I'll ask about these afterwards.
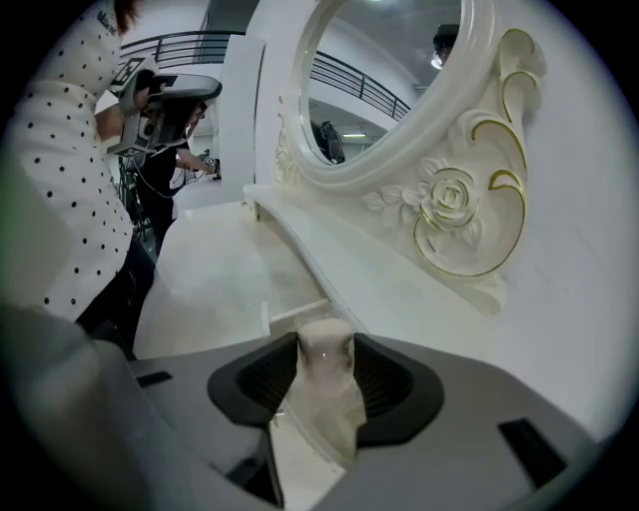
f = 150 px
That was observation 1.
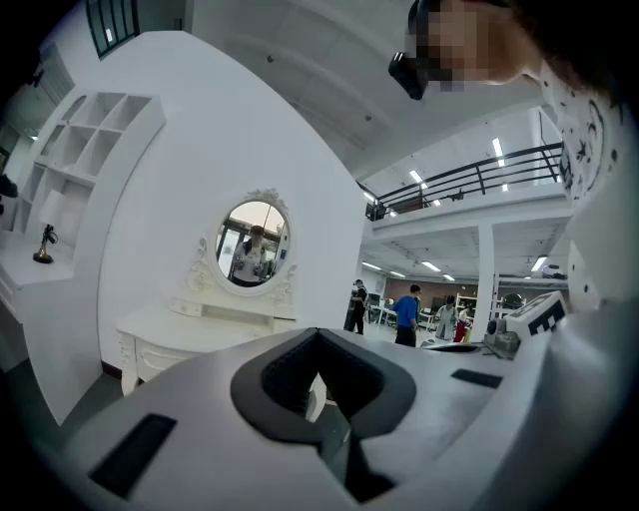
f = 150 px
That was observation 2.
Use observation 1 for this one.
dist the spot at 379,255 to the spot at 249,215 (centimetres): 45.9
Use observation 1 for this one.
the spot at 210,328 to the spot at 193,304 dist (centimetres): 6.3
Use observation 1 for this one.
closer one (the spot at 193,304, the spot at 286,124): spot at 193,304
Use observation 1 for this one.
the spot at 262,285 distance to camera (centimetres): 25.2
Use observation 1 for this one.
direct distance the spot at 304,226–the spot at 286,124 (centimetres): 39.4
